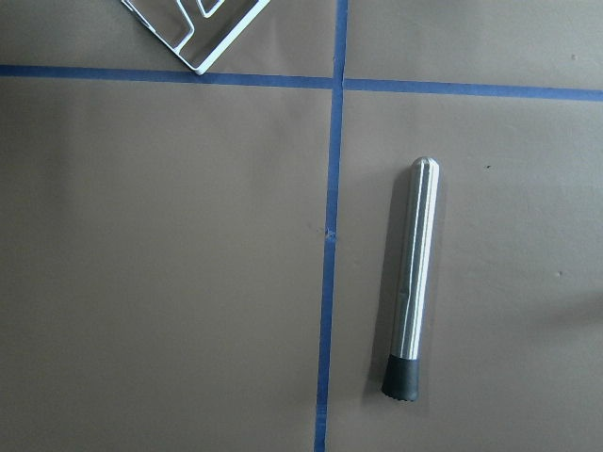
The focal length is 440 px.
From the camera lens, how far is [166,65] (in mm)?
382

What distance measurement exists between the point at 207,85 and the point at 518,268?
319 millimetres

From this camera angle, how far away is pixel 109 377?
393 millimetres

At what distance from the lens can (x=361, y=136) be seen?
1.263 ft

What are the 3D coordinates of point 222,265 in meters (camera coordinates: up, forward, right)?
(-0.033, 0.390, -0.070)

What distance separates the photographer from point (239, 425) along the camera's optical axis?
395 millimetres

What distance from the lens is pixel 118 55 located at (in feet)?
1.254

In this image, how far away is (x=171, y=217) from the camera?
0.388m

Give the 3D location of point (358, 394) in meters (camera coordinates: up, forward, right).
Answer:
(-0.149, 0.393, 0.051)

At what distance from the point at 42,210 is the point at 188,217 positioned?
13.0 centimetres

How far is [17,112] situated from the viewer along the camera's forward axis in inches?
15.14

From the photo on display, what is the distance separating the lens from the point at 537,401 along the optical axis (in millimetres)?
393

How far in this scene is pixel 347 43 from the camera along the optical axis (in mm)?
382

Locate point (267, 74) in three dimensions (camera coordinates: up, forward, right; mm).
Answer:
(134, 383, -30)

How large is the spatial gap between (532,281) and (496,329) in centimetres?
5.4

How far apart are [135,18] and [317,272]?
274 mm

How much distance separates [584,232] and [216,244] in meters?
0.326

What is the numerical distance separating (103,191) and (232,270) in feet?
0.438
